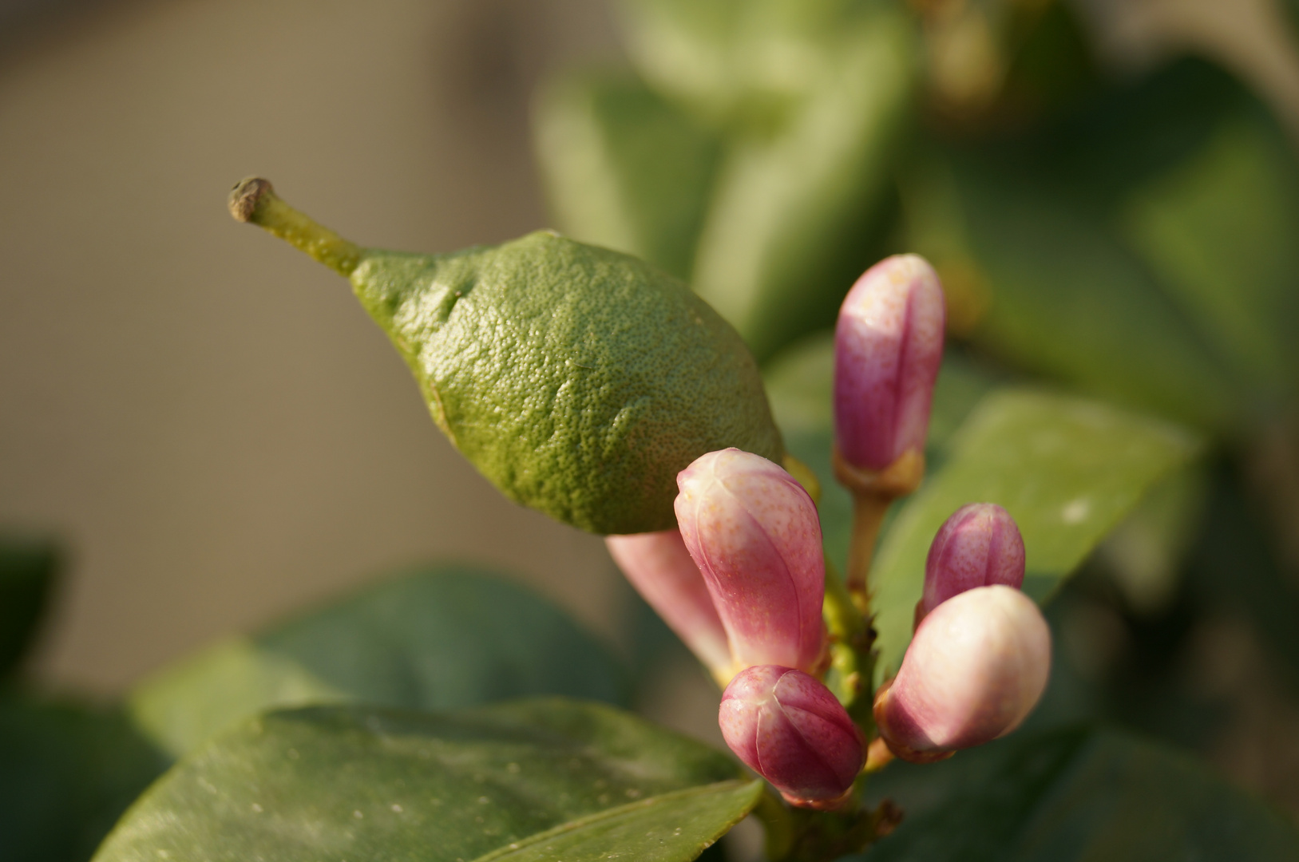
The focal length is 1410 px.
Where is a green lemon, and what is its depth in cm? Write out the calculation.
Pixel: (553, 365)
Edge pixels: (230, 205), (780, 458)
Apparent size = √((780 - 230)² + (458 - 205)²) = 605 px
Physical size ≈ 3.8 cm
Depth = focal length × physical size / apparent size = 1410 × 3.8 / 605 = 8.9 cm
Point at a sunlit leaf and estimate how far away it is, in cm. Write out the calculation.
Pixel: (1034, 486)
Edge pixels: (873, 587), (1154, 421)
Apparent size = √((1154 - 873)² + (587 - 421)²) = 326 px
Physical size ≈ 2.8 cm
Depth = focal length × physical size / apparent size = 1410 × 2.8 / 326 = 12.1 cm
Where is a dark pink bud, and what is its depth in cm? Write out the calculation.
Pixel: (756, 555)
Edge pixels: (717, 452), (798, 667)
Apparent size = √((798 - 717)² + (667 - 452)²) = 230 px
Physical size ≈ 1.4 cm
Depth = focal length × physical size / apparent size = 1410 × 1.4 / 230 = 8.6 cm
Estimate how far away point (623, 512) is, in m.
0.09
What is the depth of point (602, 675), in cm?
15.6
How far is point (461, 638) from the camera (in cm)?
14.9
